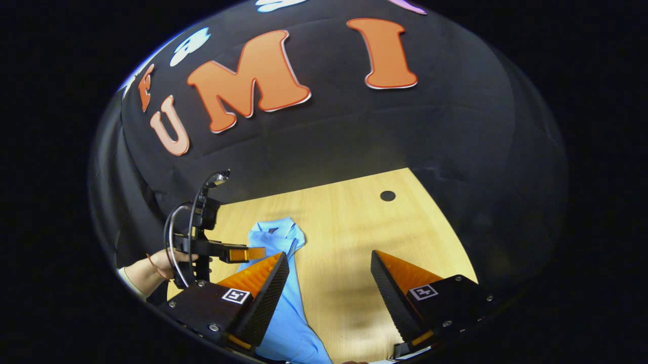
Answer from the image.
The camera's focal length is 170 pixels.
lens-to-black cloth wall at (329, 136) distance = 0.500 m
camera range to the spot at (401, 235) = 0.389 m
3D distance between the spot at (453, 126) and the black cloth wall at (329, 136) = 0.473 m
